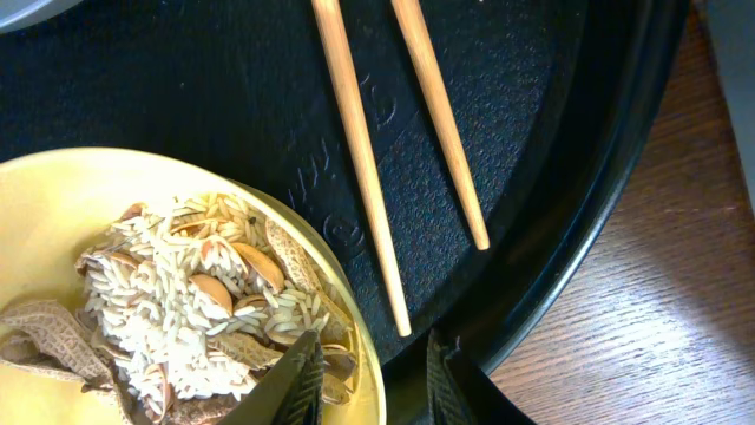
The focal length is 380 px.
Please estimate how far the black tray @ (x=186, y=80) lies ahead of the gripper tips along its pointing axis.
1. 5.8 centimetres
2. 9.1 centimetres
1. 5.8 centimetres
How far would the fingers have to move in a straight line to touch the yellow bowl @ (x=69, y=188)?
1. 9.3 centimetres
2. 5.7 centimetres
1. 9.3 centimetres
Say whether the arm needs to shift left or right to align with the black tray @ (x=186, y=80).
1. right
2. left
2. left
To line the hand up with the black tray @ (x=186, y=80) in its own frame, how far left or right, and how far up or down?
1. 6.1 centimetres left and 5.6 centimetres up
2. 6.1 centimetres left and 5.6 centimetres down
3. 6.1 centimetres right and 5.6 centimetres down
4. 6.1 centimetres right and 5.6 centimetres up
1. 6.1 centimetres left and 5.6 centimetres up
